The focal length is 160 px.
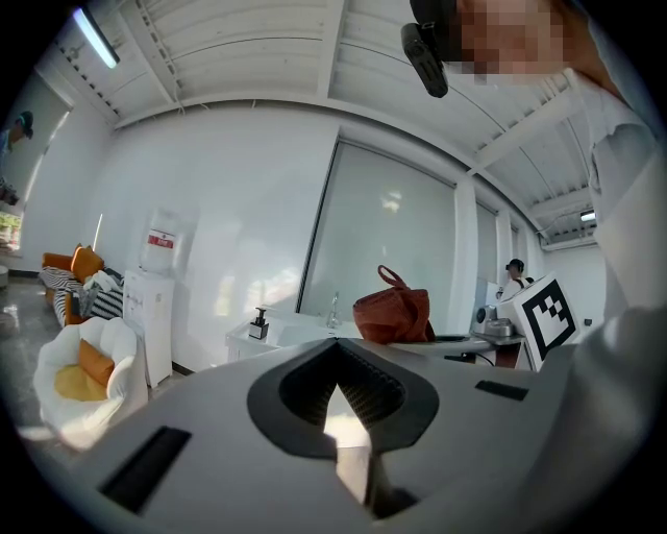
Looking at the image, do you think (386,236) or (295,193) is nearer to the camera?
(295,193)

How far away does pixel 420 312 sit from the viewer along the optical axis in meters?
0.14

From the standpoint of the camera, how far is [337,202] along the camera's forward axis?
1391 millimetres

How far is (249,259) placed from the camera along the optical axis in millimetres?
1064

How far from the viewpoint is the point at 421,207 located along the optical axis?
1559 mm

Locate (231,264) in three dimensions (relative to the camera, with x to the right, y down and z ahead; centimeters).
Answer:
(-74.8, 0.4, 103.9)

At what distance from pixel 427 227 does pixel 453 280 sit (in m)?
0.66

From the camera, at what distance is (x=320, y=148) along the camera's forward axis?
125.5 centimetres

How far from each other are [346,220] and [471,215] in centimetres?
156.0

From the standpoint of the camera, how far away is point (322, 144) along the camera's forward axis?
4.149ft

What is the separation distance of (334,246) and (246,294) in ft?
2.58

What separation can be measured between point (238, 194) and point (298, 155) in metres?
0.62

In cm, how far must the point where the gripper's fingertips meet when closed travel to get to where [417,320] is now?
7.7

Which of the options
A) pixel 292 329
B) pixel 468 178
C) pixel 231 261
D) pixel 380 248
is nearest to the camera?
pixel 292 329

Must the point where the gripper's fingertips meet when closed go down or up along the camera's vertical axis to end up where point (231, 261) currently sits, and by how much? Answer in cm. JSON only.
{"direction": "up", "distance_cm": 7.3}

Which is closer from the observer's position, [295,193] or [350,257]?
[295,193]

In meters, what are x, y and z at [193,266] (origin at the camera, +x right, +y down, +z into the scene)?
(-1.088, 0.020, 0.982)

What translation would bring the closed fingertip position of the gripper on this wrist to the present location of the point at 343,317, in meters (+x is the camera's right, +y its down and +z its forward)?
(0.071, 0.395, 1.163)

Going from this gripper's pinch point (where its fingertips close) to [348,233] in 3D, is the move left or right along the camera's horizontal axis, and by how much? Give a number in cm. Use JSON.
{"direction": "right", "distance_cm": 12.1}

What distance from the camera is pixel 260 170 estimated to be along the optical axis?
3.752 ft

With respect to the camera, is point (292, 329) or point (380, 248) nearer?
point (292, 329)

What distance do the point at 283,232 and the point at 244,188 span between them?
520mm

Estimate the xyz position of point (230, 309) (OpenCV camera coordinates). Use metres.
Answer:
(-0.749, 0.330, 1.004)

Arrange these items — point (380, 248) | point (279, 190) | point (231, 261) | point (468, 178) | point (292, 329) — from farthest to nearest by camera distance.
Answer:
point (468, 178)
point (380, 248)
point (279, 190)
point (231, 261)
point (292, 329)

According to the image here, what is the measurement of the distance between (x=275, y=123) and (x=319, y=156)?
2.124 ft

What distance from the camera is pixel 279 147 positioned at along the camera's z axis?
1194 millimetres

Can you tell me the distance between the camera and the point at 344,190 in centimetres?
142.1
